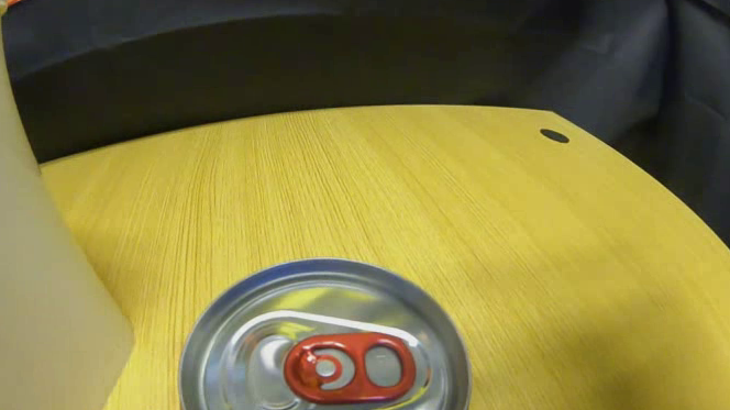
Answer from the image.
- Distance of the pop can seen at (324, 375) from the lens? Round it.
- 0.08 m
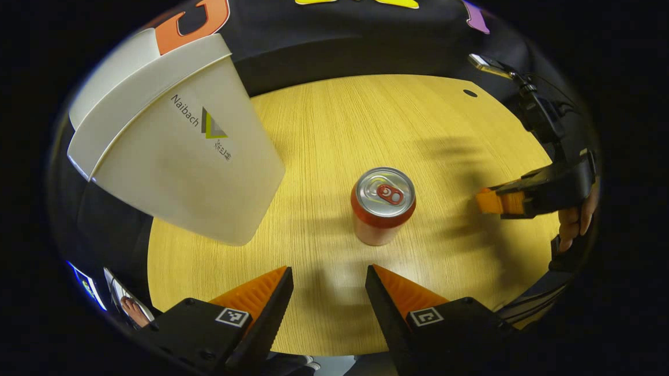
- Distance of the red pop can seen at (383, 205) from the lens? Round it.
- 0.14 m
